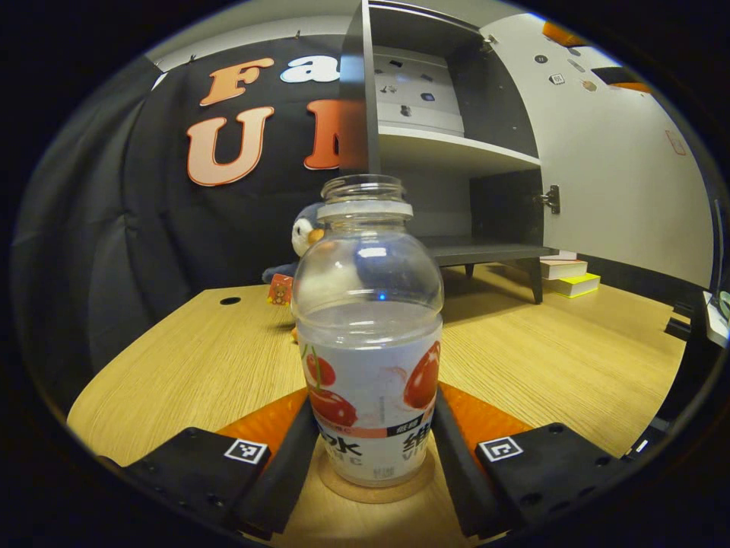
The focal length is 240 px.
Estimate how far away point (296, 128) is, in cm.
58.4
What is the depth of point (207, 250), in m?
0.648
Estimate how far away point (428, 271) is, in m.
0.095
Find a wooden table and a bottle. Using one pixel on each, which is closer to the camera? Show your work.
Wooden table: pixel (190, 373), depth ≈ 23.8 cm
Bottle: pixel (369, 342), depth ≈ 8.1 cm
Compare the depths: 8.1 < 23.8
Closer: bottle
